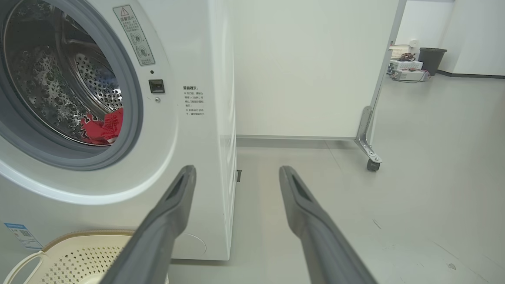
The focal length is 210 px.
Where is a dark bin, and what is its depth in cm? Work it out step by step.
Pixel: (431, 61)
Endpoints: (419, 54), (439, 63)
Apparent size = √((439 - 419)² + (63 - 54)²) = 22 px
Real size ≈ 22.2 cm
Distance from the camera = focal length · real size / apparent size = 210 · 22.2 / 22 = 211.9 cm
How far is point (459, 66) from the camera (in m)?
2.082
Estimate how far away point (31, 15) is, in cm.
42.4
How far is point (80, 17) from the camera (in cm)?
27.0
